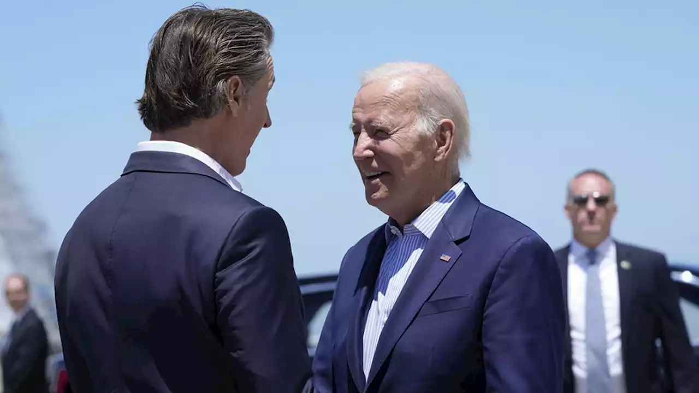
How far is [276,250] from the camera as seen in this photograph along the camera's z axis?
7.03 ft

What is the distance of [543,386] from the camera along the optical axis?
8.39 feet

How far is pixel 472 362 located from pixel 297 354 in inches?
24.3

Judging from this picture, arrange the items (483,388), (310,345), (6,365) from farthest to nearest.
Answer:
1. (6,365)
2. (310,345)
3. (483,388)

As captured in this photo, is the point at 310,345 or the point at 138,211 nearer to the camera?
the point at 138,211

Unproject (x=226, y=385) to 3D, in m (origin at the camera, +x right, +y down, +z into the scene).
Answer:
(-0.26, 0.39, 2.11)

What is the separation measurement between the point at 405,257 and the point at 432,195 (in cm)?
19

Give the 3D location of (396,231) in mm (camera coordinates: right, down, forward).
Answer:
(137, 101, 2953)

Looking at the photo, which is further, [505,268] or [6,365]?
[6,365]

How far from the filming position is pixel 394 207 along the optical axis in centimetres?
287

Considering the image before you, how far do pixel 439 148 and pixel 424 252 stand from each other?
299 millimetres

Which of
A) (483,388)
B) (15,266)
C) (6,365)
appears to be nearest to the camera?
(483,388)

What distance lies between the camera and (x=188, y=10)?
7.56 feet

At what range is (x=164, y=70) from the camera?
7.30ft

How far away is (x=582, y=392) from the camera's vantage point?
531cm

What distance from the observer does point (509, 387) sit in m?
2.49

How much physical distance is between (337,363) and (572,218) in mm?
3169

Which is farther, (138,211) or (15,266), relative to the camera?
(15,266)

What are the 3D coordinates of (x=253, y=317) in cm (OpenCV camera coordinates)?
(-20, 25, 206)

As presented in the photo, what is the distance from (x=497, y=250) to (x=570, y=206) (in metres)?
3.30

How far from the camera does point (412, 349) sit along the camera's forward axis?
2.64 m

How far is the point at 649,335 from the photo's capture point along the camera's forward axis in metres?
5.29

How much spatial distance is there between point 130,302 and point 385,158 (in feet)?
3.12
